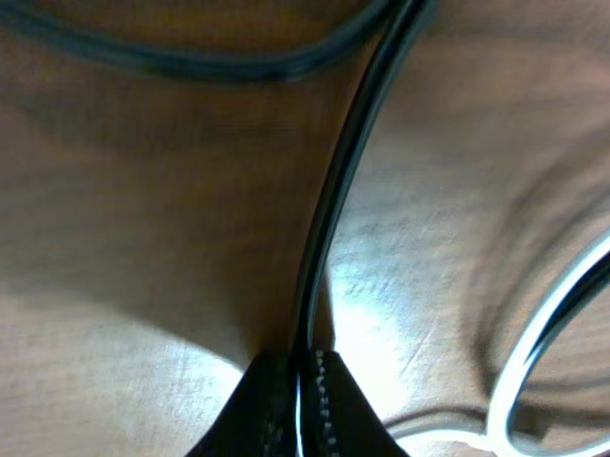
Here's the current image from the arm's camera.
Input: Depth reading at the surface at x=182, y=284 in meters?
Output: roughly 0.081 metres
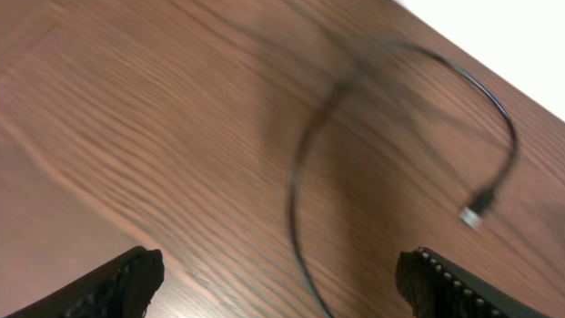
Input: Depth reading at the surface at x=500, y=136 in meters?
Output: roughly 0.314 metres
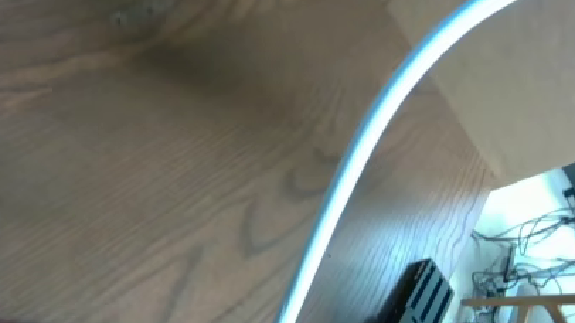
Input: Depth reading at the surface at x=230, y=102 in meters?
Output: roughly 0.505 metres
